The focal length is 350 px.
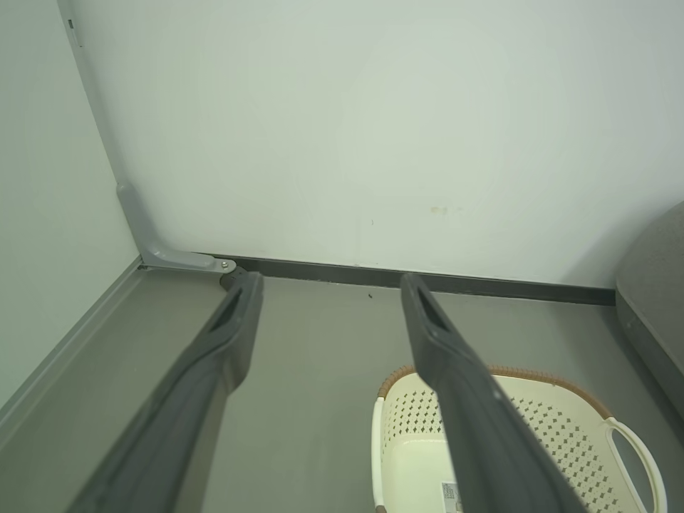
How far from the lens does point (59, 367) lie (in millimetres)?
545

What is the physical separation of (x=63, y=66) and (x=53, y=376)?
0.499 m

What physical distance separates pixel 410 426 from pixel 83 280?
23.63 inches

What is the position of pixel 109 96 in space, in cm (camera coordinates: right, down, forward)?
(-41.3, -28.5, 59.2)

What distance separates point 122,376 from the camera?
0.572 meters

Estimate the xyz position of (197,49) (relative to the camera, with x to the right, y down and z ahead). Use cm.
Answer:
(-23.2, -33.2, 54.6)

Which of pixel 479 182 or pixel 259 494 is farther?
pixel 479 182

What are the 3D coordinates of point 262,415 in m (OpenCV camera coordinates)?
(-0.127, 0.257, 0.537)

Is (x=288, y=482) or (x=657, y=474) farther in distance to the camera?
(x=288, y=482)

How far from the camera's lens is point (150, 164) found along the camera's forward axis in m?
0.663

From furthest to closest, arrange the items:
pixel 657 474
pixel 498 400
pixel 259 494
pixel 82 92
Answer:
1. pixel 82 92
2. pixel 259 494
3. pixel 657 474
4. pixel 498 400

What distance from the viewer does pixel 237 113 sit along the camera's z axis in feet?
1.966

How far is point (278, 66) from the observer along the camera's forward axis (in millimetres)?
554

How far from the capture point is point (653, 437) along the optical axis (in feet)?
1.776

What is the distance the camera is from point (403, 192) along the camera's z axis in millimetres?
663

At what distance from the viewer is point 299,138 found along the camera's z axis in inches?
24.34

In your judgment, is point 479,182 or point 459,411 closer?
point 459,411

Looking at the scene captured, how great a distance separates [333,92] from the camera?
1.875ft

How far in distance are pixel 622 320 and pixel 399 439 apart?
1.670ft

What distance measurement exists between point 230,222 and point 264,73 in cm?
30.2

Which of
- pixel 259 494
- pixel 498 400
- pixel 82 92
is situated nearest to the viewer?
pixel 498 400

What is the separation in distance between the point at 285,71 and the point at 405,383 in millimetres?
512

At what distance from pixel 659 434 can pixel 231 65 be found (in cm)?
92.7
